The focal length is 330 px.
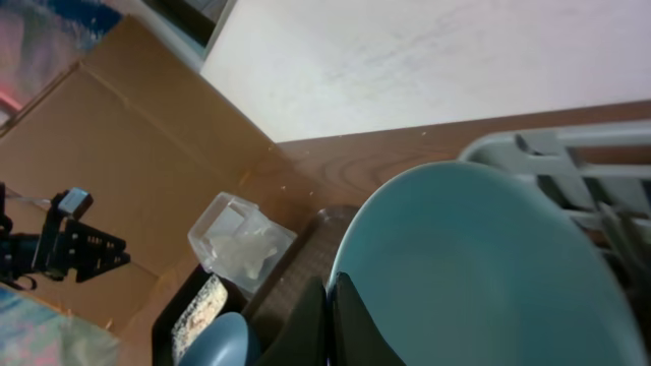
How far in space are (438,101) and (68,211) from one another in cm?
57.4

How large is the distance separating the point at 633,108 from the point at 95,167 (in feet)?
3.90

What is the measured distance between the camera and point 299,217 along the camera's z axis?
66.5 centimetres

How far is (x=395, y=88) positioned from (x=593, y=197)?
33.1cm

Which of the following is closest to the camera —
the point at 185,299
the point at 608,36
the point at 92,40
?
the point at 608,36

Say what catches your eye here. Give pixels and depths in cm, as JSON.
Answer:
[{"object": "small light-blue bowl", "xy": [478, 275], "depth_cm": 13.6}, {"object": "dishwasher rack", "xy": [570, 142], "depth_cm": 21.7}]

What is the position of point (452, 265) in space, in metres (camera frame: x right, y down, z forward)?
(0.053, 0.035, 0.135)

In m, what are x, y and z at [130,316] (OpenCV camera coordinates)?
(-0.626, 0.442, 1.069)

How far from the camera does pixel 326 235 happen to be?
1.776 ft

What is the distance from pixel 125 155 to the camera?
102.2cm

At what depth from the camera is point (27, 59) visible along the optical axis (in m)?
0.90

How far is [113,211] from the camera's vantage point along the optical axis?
101.7 centimetres

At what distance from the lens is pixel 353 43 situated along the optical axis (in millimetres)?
495

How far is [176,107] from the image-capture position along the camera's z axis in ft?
3.54

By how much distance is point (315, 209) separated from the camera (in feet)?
2.08

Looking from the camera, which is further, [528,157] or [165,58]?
[165,58]

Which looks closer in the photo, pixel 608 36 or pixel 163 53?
pixel 608 36

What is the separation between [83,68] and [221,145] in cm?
44.8
